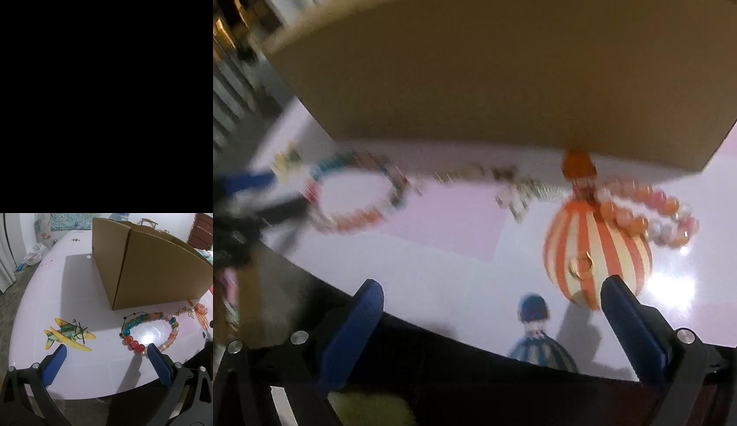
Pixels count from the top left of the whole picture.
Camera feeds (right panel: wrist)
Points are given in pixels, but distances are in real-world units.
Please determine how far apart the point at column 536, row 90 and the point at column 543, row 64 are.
0.017 metres
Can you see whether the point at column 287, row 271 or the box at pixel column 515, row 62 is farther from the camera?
The point at column 287, row 271
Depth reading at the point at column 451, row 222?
0.153 metres
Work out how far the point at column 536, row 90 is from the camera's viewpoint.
0.117 metres
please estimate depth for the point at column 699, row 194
0.122 metres
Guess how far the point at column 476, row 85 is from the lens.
0.124 metres
